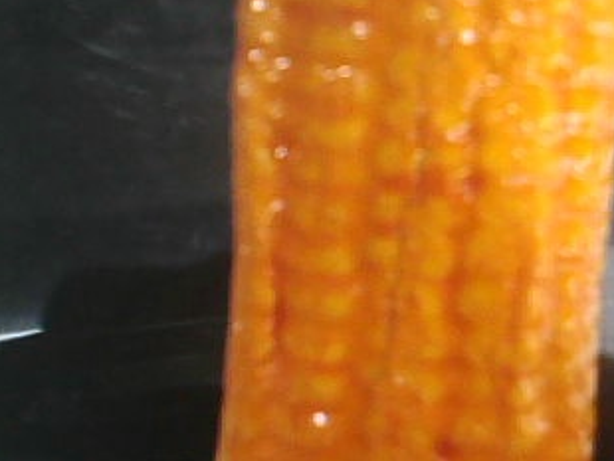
How big is the depth gap between the spot at (143, 408) and the spot at (309, 270) in cm? -> 4.6
If I drew a straight line from the spot at (391, 32) to the spot at (143, 408), how long would it be in cm? -> 7.3
does the camera sit more than 20 cm from the spot at (266, 115) -> no
What is the distance between the camera and the spot at (539, 30) in cm? -> 8.9
The spot at (266, 115) from the spot at (302, 353), distance in cm? -> 2.3
What's the depth of the spot at (302, 353) in this frame in cm? -> 9.4
How far away from the viewer does the spot at (391, 32) sit in cm? -> 9.1
Would you say the spot at (315, 220) lies more than 19 cm from where the camera is? -> no
